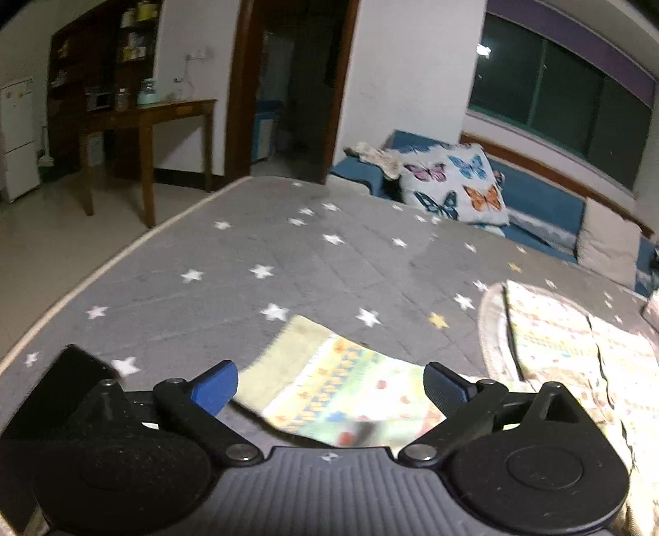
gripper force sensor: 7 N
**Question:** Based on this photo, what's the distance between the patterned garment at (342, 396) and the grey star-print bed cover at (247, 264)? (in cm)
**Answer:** Best guess: 19.6 cm.

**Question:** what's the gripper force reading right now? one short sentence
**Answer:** the gripper force sensor reads 7 N.

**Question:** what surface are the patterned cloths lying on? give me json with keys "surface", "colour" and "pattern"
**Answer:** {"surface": "quilted cover", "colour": "grey", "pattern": "stars"}

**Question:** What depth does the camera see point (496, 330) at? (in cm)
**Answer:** Depth: 31.1 cm.

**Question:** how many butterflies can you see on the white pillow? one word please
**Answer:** four

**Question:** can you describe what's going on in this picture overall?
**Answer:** it's a room in a home, with a big grey quilted cover with stars on it and some colourful patterned cloths lying on top. behind it there's a blue sofa with cushions under a dark window, plus a wooden table and an open doorway on the left. black gripper parts show along the bottom.

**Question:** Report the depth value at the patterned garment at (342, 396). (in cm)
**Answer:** Close to 21.5 cm.

